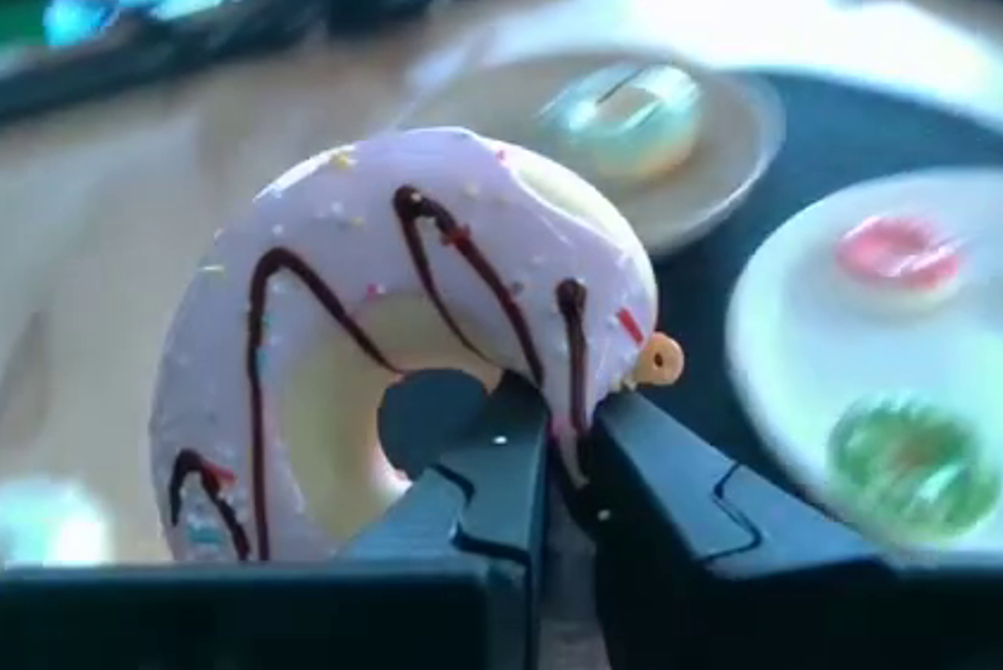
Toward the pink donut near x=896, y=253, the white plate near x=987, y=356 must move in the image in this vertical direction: up.
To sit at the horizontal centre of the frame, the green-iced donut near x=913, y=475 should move left.
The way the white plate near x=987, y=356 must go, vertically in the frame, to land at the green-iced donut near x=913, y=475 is down.
